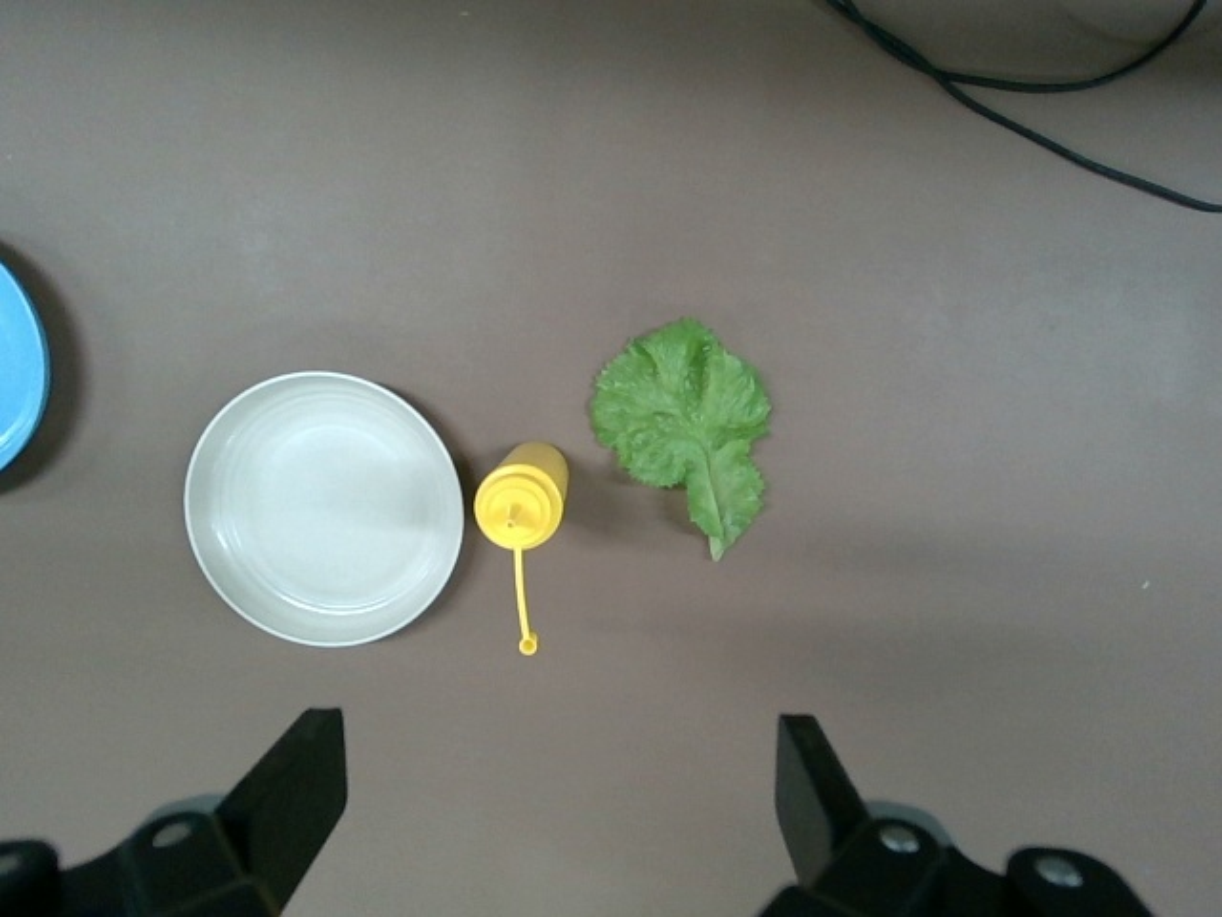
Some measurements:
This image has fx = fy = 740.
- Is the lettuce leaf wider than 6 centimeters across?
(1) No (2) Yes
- 2
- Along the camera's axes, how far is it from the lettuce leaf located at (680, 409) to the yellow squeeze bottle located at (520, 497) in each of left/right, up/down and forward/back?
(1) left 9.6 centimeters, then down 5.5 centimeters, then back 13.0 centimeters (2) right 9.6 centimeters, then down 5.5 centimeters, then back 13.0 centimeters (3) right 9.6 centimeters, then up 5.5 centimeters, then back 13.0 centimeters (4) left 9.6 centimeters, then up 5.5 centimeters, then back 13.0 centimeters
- 1
